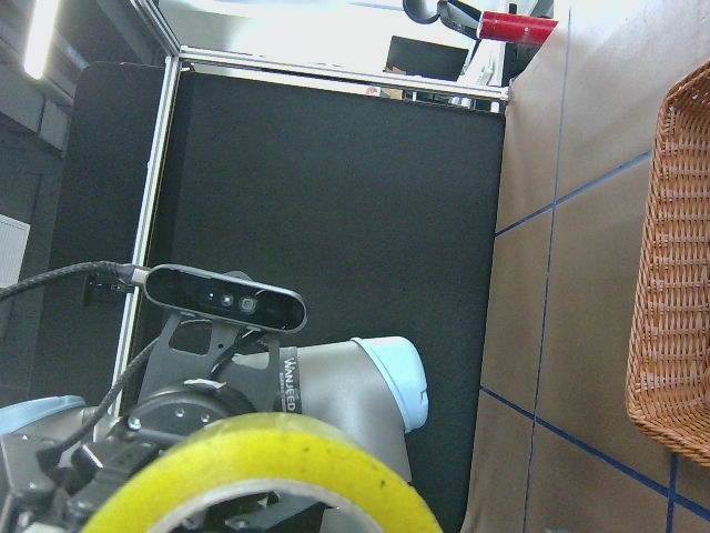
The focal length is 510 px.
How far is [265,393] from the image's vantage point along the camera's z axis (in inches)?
12.91

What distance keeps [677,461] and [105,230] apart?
129.9 centimetres

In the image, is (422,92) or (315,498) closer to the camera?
(315,498)

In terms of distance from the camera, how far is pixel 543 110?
109.8cm

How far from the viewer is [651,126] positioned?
0.660 m

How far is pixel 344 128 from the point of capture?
1.393 metres

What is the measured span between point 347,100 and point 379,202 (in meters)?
0.296

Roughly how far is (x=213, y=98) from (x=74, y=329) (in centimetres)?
69.9

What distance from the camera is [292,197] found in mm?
1374

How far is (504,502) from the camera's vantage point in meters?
1.028

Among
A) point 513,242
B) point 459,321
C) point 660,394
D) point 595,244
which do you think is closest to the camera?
point 660,394

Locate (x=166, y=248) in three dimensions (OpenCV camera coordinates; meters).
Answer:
(-0.500, -0.044, 1.355)

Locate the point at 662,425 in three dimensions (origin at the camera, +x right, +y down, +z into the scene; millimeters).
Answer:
(282, 148, 470)

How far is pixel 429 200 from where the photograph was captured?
137.6cm

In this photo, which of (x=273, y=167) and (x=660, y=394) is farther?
(x=273, y=167)

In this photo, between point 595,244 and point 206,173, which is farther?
point 206,173

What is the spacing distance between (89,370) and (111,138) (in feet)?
1.976

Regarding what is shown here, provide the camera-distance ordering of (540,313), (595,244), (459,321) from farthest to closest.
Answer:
(459,321), (540,313), (595,244)

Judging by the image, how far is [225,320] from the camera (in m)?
0.303

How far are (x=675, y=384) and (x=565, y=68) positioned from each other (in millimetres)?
715

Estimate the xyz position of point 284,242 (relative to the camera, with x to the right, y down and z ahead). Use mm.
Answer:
(-191, -59, 1364)

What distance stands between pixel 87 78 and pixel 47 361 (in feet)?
2.459

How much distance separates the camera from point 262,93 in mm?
1399
